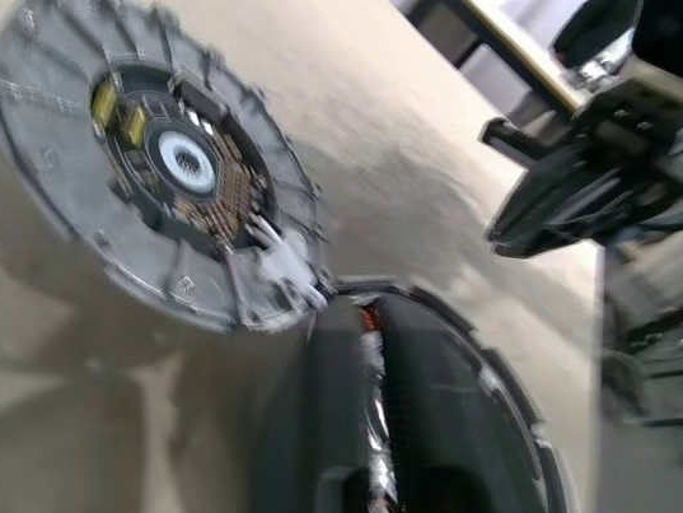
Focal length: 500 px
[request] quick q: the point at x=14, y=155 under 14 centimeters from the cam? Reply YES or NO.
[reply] YES
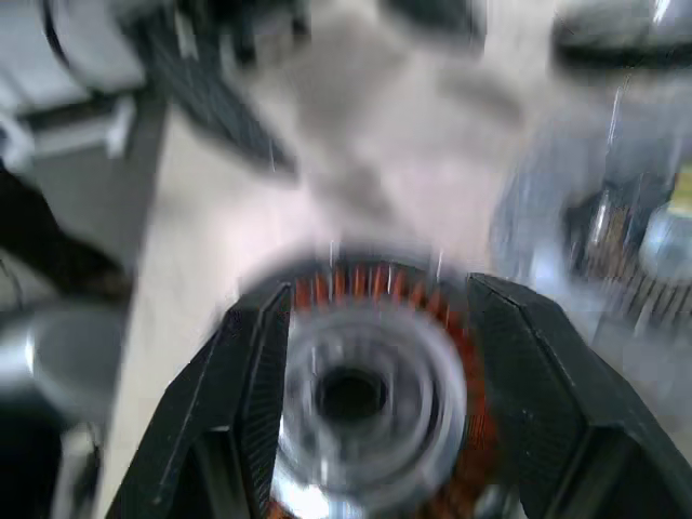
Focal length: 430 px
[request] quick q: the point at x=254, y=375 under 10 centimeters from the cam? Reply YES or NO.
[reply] YES
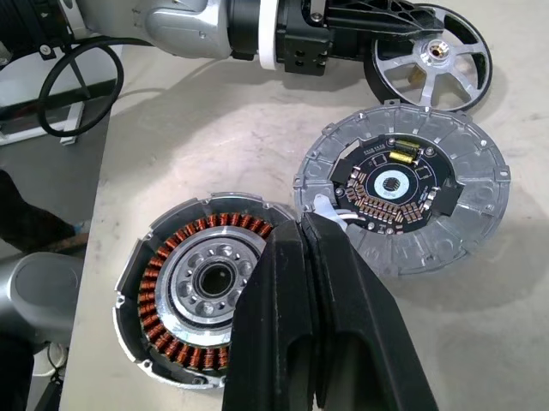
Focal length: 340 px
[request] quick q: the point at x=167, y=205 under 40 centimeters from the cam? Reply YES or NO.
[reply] YES
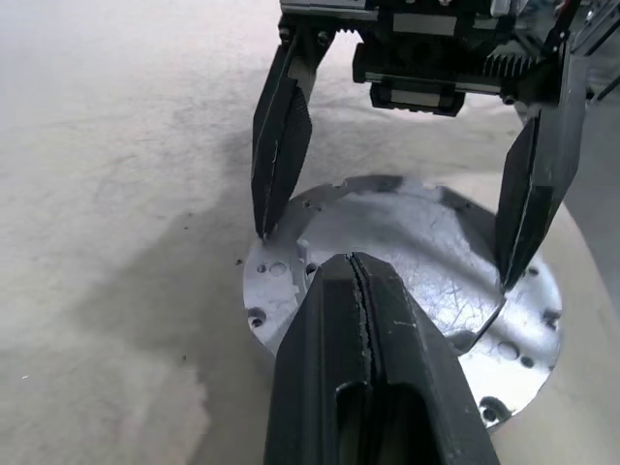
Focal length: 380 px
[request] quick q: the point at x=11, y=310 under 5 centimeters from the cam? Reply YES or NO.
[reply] NO
